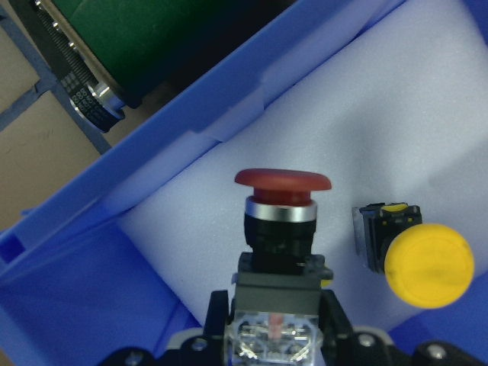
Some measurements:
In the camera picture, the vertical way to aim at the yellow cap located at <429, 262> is up.
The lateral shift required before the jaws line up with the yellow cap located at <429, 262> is 8.2 centimeters to the right.
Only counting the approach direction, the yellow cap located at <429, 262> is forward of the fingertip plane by 2.2 centimeters.
